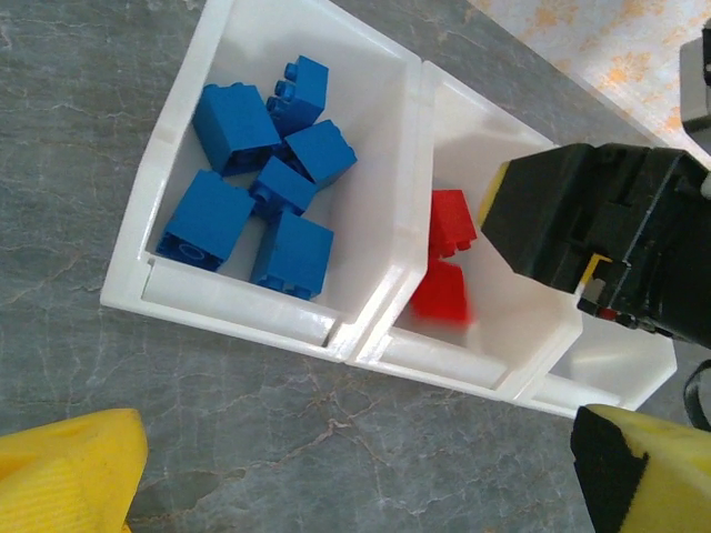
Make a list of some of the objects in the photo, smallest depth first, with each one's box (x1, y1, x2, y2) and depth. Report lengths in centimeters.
- blue toy block: [157, 170, 254, 272], 21.1 cm
- blue toy block: [250, 211, 333, 300], 22.9 cm
- white plastic bin: [101, 0, 430, 360], 23.1 cm
- blue toy block: [192, 83, 281, 177], 23.4 cm
- blue toy block: [250, 157, 317, 221], 23.6 cm
- blue toy block: [267, 56, 329, 137], 24.5 cm
- blue toy block: [286, 120, 357, 190], 26.0 cm
- white plastic bin: [351, 63, 582, 400], 27.6 cm
- red toy block: [410, 260, 474, 326], 28.7 cm
- red toy block: [429, 190, 477, 258], 29.7 cm
- white plastic bin: [517, 315, 677, 416], 34.2 cm

